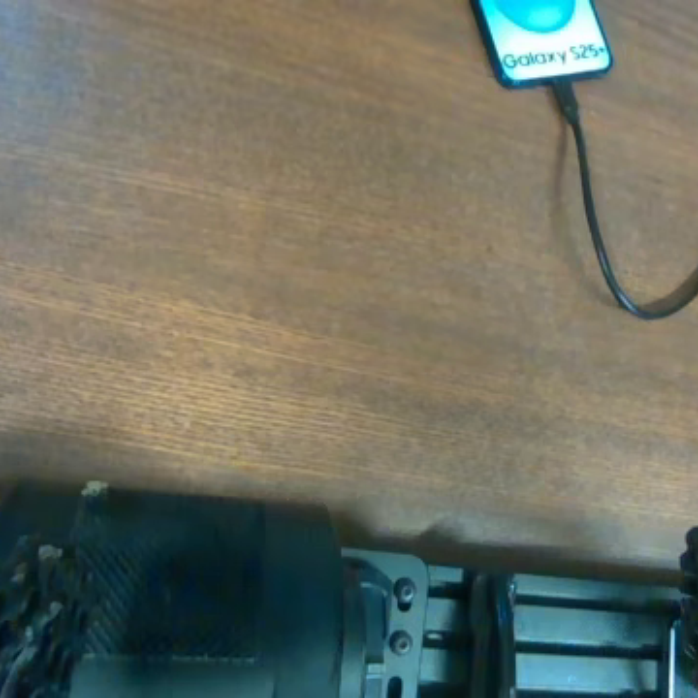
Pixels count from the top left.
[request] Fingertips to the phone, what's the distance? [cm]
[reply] 34
